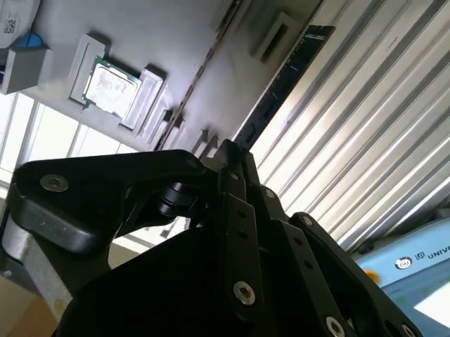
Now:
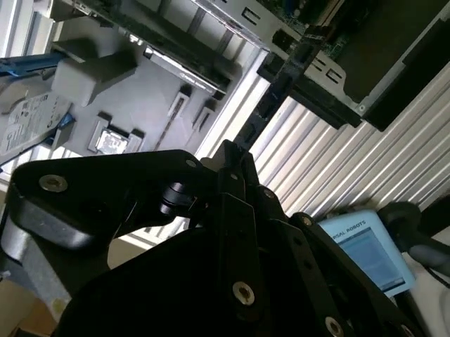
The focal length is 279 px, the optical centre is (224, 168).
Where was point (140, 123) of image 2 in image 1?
[159, 56]
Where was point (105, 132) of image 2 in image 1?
[99, 66]
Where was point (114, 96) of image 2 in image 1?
out of view
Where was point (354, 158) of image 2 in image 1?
out of view
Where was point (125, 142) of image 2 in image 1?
[134, 86]
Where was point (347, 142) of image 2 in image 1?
out of view
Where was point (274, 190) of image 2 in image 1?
[363, 172]
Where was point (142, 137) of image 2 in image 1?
[163, 79]
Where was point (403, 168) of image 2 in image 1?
out of view
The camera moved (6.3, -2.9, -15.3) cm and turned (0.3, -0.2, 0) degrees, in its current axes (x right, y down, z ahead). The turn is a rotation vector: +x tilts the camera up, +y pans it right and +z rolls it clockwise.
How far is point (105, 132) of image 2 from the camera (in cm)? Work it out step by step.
Match in image 1: (99, 66)
Lens distortion: small
Without the rotation = (99, 66) rotated by (-0.3, 0.2, 0) degrees = (100, 68)
Disparity in y = 68 - 132 = -64 px
Pixels from centre = 68 - 168 = -100 px
Depth = (focal length * move down - pixels from centre * move ahead) / disparity = (279 * (-2.9) - (-100) * (-15.3)) / (-64) = (-809.1 - 1530) / (-64) = -2339.1 / (-64) = 36.5 cm
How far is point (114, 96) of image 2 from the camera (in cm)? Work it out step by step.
Match in image 1: out of view, so can't triangulate
Depth ~ 35.2 cm
